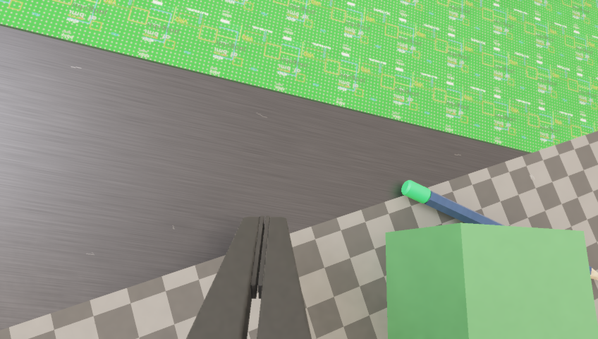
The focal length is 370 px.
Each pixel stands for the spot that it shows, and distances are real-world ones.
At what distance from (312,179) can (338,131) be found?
0.029 meters

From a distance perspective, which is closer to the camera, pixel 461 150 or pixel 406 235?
pixel 406 235

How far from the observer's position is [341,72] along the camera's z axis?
3.678 feet

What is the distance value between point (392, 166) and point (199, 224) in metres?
0.100

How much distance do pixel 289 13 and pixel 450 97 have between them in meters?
0.582

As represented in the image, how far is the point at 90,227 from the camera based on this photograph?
0.149 metres

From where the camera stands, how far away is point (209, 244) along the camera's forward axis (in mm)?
159

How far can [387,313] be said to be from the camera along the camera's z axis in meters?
0.172

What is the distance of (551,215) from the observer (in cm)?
21.0

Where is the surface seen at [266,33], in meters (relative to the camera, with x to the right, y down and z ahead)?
(-0.097, -0.400, 1.084)

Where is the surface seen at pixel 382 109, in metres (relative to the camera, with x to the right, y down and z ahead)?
(0.256, -0.185, 1.129)

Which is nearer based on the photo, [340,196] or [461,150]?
[340,196]

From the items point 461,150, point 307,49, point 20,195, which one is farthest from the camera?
point 307,49

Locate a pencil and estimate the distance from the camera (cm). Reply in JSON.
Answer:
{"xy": [452, 208], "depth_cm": 18.6}

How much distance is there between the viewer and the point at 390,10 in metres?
1.223

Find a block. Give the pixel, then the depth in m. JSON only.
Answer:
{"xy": [489, 283], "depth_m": 0.127}

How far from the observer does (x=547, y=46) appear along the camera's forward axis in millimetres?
1377

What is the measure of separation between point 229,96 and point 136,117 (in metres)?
0.043

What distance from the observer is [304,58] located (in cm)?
109.9
